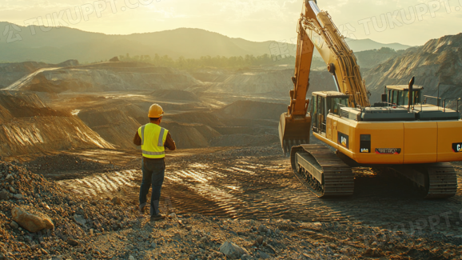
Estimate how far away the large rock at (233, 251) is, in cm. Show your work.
Endpoints: (224, 242), (247, 254)
Actual size ≈ 32.8 cm
Size in the image = √((247 − 224)² + (254 − 242)²) = 26 px
Focal length ≈ 370 px
Depth = focal length × actual size ÷ size in the image = 370 × 32.8 ÷ 26 = 466.8 cm
